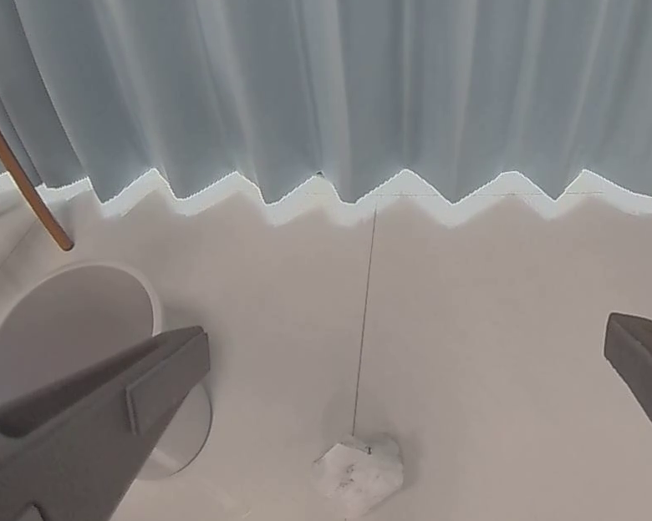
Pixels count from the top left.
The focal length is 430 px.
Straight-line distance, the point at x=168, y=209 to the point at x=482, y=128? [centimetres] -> Approximately 67.0 centimetres.
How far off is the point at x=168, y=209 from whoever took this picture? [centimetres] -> Approximately 93.8 centimetres.
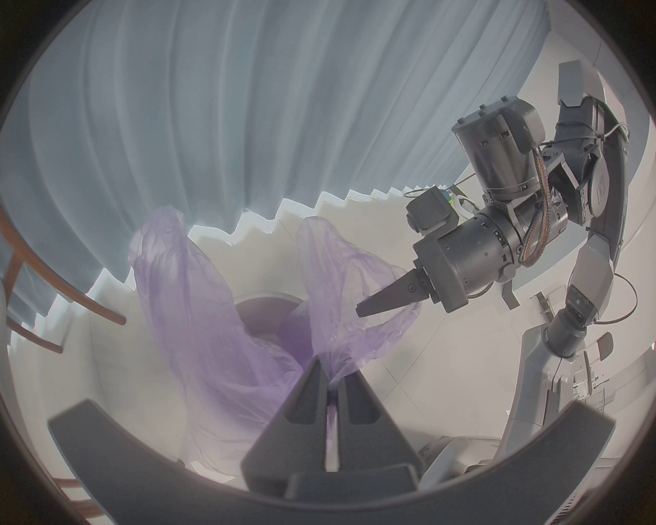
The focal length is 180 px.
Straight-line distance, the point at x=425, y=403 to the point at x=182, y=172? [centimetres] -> Approximately 102.3 centimetres.
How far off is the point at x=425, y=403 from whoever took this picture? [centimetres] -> Approximately 45.1 centimetres.
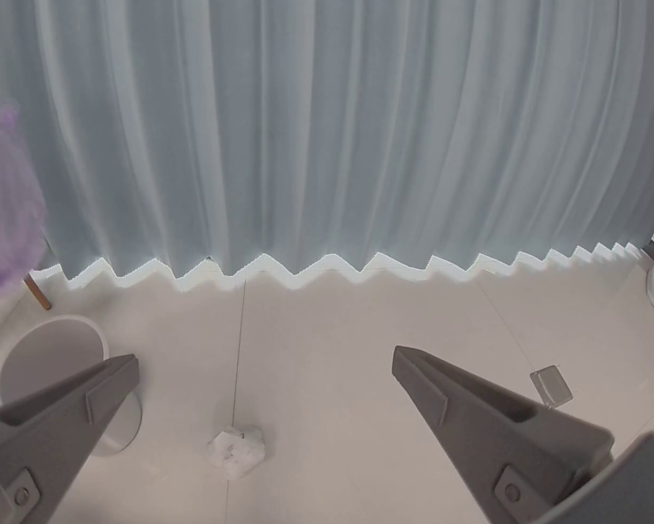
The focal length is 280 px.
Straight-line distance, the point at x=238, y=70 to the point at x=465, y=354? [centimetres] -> Approximately 84.2 centimetres.
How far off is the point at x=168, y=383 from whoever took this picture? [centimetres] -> Approximately 55.2 centimetres.
